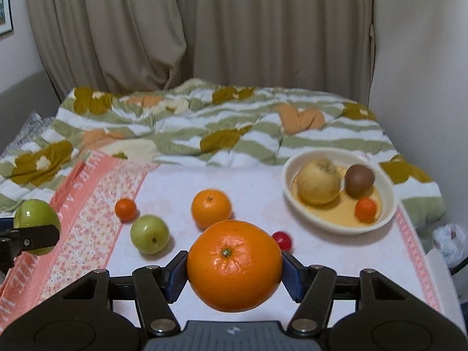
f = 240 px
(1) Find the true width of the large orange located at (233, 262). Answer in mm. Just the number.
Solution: 49
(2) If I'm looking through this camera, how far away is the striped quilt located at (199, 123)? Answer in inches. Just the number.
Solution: 38.7
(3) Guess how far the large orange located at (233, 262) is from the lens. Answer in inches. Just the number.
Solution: 4.4
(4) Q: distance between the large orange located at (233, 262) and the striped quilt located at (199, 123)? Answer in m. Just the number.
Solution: 0.950
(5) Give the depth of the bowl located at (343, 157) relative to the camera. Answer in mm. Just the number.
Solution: 422
